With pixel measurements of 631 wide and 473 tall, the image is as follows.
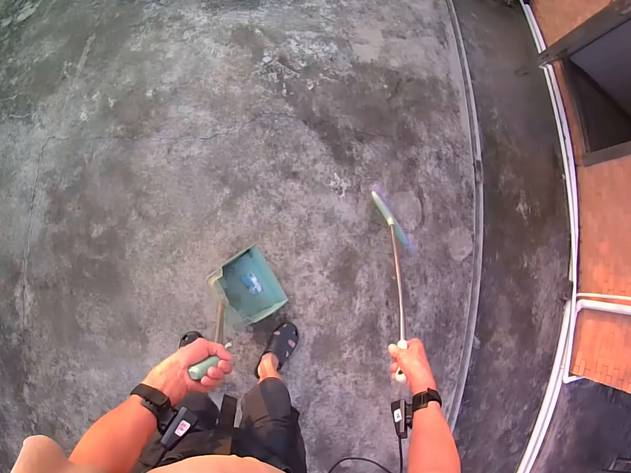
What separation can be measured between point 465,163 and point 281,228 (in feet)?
2.955

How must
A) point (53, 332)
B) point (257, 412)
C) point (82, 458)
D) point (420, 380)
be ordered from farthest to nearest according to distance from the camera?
point (53, 332) → point (257, 412) → point (420, 380) → point (82, 458)

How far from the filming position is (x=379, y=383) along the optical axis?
1244mm

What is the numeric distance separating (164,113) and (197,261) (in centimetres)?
62.3

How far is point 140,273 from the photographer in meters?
1.116

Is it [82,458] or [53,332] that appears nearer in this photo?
[82,458]

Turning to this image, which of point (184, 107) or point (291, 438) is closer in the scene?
point (291, 438)

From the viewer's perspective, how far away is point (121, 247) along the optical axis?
1.107 m

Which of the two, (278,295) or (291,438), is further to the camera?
(278,295)

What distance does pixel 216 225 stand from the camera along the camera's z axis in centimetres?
118.8

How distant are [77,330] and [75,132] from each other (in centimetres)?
83.3

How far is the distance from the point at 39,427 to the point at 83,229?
95.3cm

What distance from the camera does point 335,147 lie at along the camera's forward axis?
129.1cm

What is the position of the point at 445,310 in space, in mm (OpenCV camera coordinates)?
(562, 299, 1319)

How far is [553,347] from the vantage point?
1.432 m

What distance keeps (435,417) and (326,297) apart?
806 millimetres

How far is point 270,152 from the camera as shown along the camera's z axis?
1250mm

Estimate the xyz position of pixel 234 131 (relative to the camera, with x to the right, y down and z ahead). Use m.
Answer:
(-0.304, -0.418, 1.225)

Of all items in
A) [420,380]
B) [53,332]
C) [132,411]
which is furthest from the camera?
[53,332]

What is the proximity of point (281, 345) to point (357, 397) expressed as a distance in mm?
397

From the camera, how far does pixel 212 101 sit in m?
1.220

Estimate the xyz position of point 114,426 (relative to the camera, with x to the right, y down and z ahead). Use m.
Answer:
(-0.240, 0.228, 0.298)

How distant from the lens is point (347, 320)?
4.077ft
